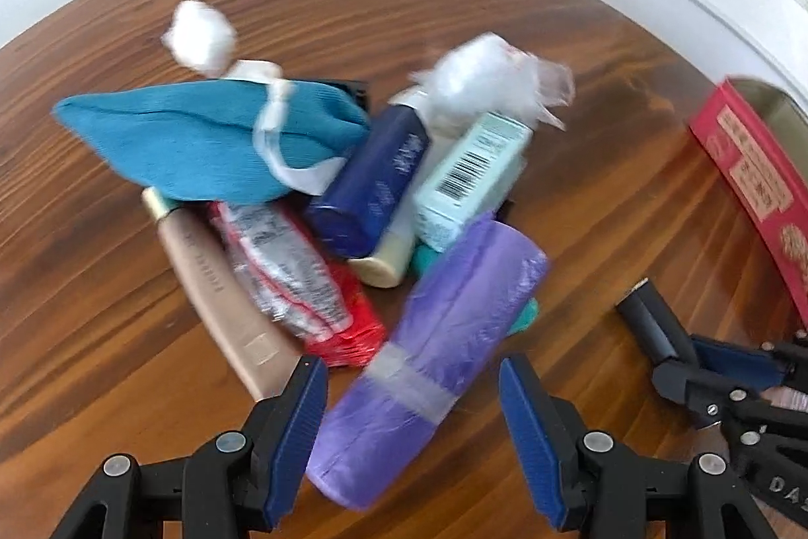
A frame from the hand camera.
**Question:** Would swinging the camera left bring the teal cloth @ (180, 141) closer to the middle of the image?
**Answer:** yes

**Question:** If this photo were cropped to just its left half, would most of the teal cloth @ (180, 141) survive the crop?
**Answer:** yes

